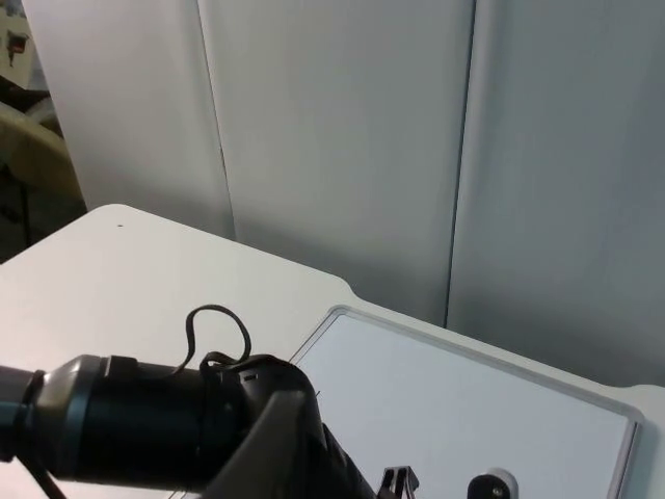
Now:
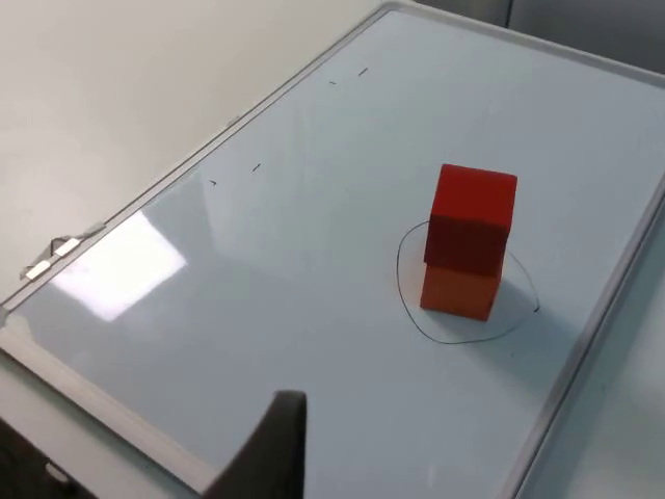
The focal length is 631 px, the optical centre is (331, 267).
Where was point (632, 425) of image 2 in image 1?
out of view
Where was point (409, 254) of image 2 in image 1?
out of view
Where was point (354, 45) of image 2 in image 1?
[310, 357]
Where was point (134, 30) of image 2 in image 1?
[103, 346]
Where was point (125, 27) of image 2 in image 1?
[94, 342]
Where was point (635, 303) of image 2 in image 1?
out of view
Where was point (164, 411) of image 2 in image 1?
out of view
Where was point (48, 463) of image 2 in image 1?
out of view
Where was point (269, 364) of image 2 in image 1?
out of view
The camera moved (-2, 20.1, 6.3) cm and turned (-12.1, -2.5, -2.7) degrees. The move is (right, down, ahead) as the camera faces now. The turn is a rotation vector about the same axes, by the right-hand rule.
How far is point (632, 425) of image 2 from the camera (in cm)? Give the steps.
Same point in image 1: out of view, so can't triangulate
Estimated depth ≈ 41.5 cm
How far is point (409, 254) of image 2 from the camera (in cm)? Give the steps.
Same point in image 1: out of view, so can't triangulate
Estimated depth ≈ 51.5 cm
